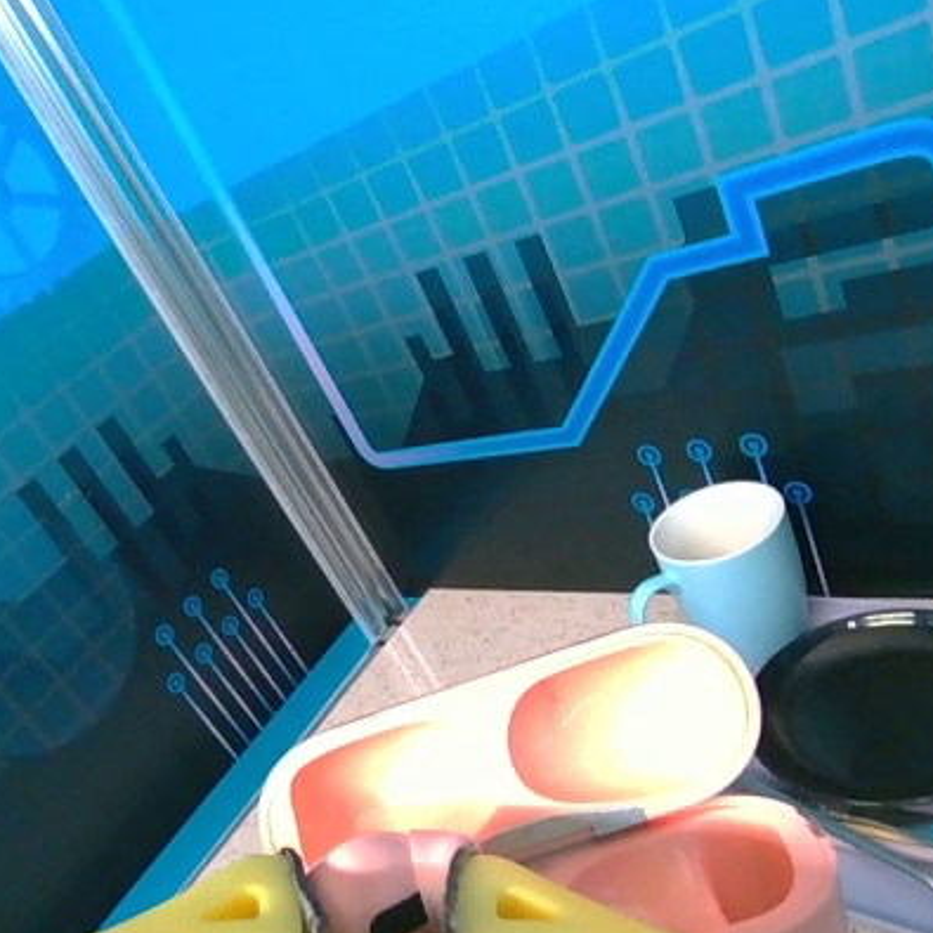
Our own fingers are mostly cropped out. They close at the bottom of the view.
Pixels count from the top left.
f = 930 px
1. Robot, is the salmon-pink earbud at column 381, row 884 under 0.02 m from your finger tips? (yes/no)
yes
